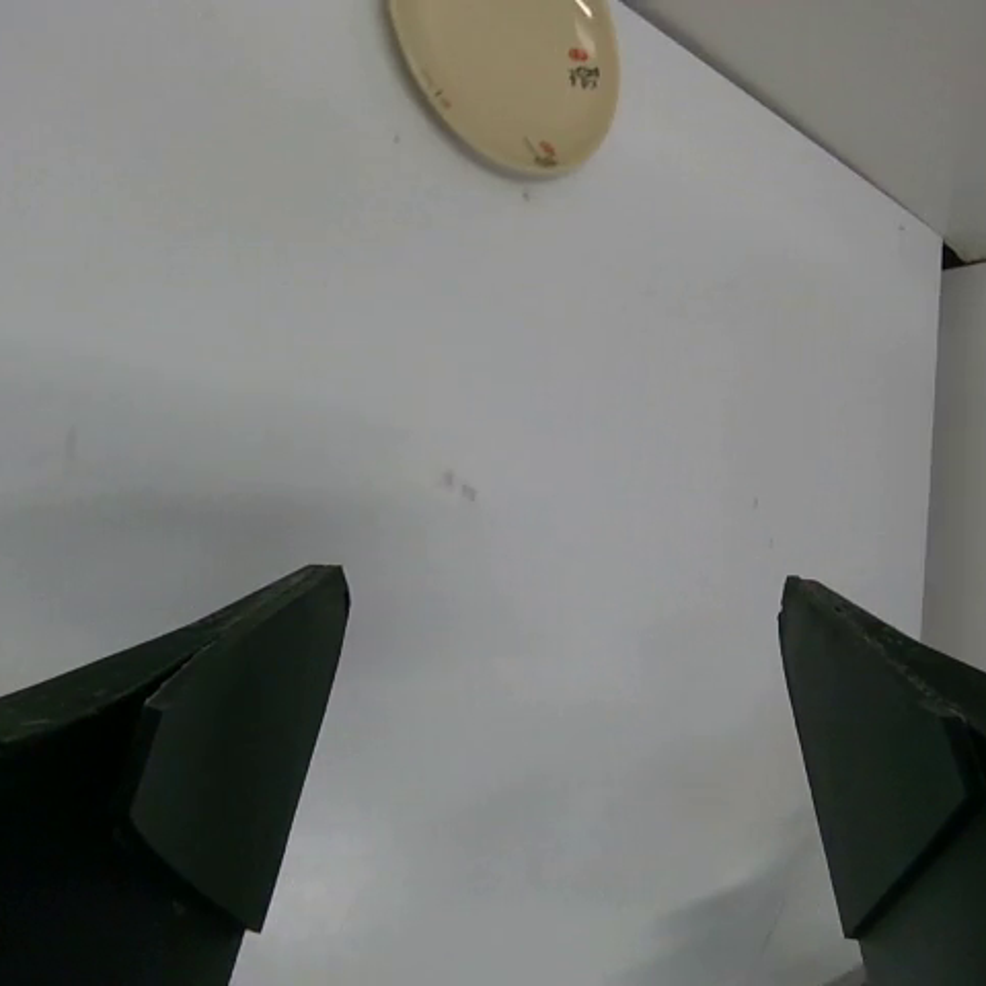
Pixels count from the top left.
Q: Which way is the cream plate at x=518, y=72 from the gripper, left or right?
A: Confirmed: left.
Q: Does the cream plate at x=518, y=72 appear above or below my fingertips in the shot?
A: In the shot, the cream plate at x=518, y=72 is above the fingertips.
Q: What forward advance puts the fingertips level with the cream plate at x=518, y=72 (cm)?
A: Roughly 38.2 cm ahead of the tips.
